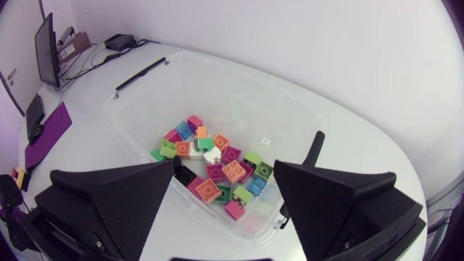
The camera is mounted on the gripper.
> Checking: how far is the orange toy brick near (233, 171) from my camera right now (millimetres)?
282 millimeters or so.
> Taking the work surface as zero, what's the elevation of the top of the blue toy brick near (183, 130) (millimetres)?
It reaches 25 millimeters.
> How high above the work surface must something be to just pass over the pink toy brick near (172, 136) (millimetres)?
Its top is 37 millimeters up.
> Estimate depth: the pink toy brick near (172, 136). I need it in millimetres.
That's 337 millimeters.
